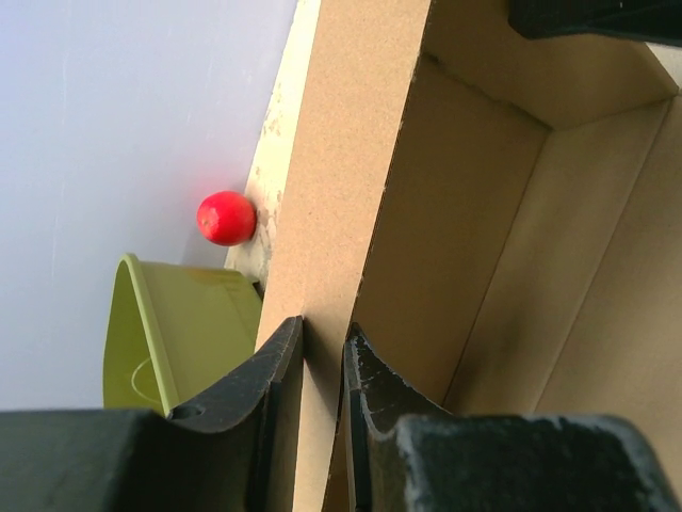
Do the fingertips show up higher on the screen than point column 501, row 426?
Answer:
yes
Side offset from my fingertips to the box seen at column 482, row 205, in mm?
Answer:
right: 91
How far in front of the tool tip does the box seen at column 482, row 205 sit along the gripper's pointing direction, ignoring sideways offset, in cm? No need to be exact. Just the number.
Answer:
11
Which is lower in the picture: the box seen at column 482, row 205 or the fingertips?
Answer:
the fingertips
